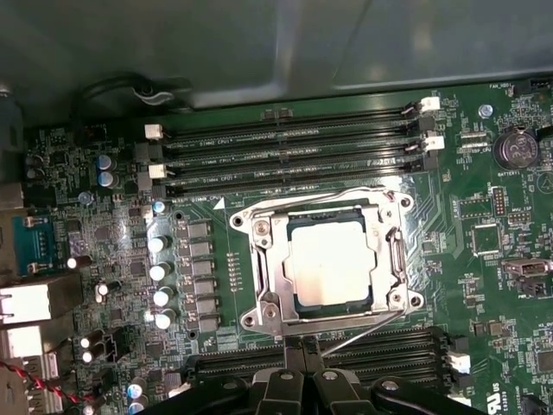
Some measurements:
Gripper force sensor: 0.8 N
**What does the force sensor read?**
0.8 N

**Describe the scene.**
A green computer motherboard sits in a metal case, with a CPU in a metal socket frame near the middle. Black memory slots run above and below the socket, and ports line the left side. A black gripper reaches in from the bottom edge.

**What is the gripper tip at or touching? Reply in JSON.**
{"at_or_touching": "lower edge of the metal CPU socket frame"}

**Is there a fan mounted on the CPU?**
No, there is no fan on the CPU.

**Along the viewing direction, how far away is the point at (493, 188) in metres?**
About 0.194 meters.

